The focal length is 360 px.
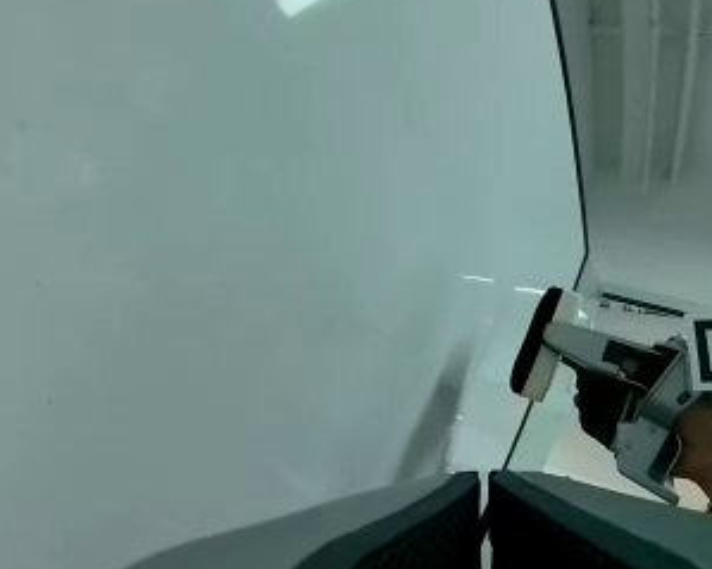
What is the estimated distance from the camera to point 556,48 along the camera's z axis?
39.8 centimetres

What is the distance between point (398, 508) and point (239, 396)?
0.487ft

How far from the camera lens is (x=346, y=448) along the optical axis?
274 millimetres

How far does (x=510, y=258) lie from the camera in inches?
16.43

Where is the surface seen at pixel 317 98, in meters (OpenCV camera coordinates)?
(-0.026, -0.106, 0.202)

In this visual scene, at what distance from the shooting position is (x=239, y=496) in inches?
8.38

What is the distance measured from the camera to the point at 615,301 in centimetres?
163.3

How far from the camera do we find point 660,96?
1.54 m

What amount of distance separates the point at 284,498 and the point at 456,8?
0.40 m

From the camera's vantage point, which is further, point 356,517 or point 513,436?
point 513,436

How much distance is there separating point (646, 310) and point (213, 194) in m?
2.11

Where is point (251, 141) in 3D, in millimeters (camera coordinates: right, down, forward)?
(-55, -72, 184)

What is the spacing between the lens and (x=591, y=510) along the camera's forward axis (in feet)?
0.20

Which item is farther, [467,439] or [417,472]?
[467,439]

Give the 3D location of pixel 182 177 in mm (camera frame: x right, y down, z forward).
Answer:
(-81, -48, 166)

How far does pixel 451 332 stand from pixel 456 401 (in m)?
0.10

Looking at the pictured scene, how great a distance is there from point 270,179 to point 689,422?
33.6 cm

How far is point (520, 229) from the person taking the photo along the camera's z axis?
42.4cm

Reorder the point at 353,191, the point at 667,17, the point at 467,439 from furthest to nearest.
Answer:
the point at 667,17
the point at 467,439
the point at 353,191

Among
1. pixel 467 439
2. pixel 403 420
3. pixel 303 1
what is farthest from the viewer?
pixel 467 439

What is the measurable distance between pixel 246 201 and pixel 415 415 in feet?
0.81

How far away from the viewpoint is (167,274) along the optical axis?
17.1 cm

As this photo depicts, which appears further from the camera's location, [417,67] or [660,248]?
[660,248]
